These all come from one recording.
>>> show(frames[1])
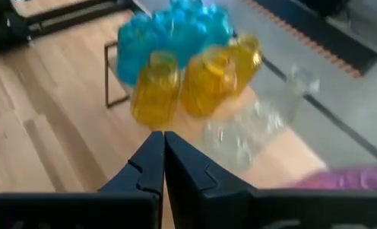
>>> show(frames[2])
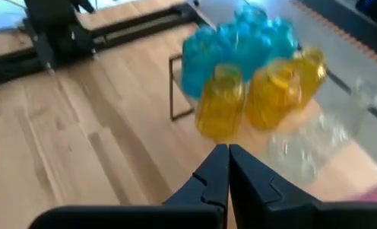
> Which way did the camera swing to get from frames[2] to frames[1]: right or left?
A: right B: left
A
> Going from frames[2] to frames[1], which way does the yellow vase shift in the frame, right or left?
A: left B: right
A
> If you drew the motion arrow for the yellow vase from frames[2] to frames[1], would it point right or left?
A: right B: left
B
